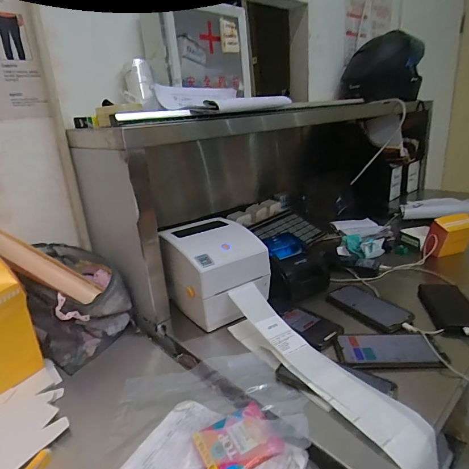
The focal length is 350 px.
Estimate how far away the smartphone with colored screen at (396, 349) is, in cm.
59.0
